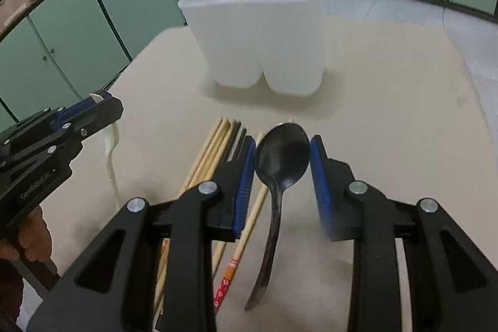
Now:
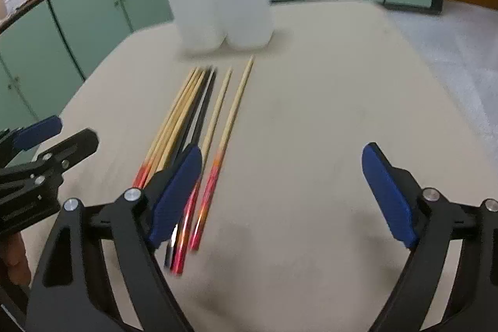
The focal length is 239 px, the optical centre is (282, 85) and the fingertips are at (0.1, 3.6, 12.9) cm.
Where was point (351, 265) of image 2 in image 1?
out of view
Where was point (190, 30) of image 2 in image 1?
[218, 62]
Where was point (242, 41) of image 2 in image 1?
[283, 87]
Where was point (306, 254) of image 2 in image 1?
out of view
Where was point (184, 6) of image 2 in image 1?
[212, 34]
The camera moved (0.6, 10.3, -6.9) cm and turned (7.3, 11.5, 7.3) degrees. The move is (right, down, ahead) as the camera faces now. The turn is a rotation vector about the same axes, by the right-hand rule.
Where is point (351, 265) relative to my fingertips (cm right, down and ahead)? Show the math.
In image 1: out of view, so can't triangulate
Estimated depth ≈ 11.2 cm
Right of the camera ≈ 4.2 cm
Down from the camera ≈ 11.2 cm
Offset = (right, down, depth) - fingertips = (4.2, 11.2, 11.2) - (0.1, 3.6, 12.9) = (4.1, 7.6, -1.7) cm
Would the fingertips close on that exact spot? no
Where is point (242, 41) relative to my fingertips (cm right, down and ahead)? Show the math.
In image 1: (283, 87)
Lens distortion: small
With the camera's turn undone = (283, 87) rotated by (-7.3, -11.5, -7.3) degrees = (237, 121)
Shift in y = 121 - 41 = 80 px
Pixels from centre = 121 - 85 = 36 px
Depth = (focal length × move down - pixels from centre × move ahead) / shift = (239 × 10.3 - 36 × (-6.9)) / 80 = (2461.7 - (-248.4)) / 80 = 2710.1 / 80 = 33.9 cm
Right of the camera ≈ -5.9 cm
Down from the camera ≈ -6.3 cm
Offset = (right, down, depth) - fingertips = (-5.9, -6.3, 33.9) - (0.1, 3.6, 12.9) = (-6.0, -9.9, 21.0) cm
Would the fingertips close on that exact spot? no
